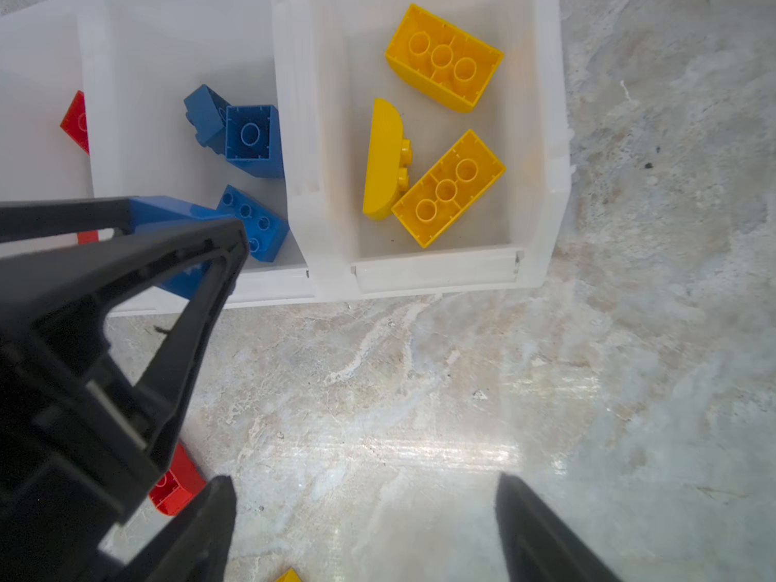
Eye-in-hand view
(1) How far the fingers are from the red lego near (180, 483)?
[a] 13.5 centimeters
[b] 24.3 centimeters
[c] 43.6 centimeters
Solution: [b]
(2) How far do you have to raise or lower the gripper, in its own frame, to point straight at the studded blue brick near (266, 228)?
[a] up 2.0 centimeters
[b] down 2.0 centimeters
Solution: [a]
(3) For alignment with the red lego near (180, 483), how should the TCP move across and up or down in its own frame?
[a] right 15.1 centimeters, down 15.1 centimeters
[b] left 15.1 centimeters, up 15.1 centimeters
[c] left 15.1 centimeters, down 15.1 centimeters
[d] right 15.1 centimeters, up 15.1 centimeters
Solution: [c]
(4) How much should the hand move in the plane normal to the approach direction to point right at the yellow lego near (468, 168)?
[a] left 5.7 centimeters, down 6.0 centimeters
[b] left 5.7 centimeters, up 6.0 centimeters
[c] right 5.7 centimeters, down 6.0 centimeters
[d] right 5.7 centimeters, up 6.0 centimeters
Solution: [d]
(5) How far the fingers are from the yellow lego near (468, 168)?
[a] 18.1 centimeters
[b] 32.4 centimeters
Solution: [a]
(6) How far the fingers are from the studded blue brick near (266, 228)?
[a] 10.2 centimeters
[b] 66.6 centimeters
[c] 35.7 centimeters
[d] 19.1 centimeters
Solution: [d]
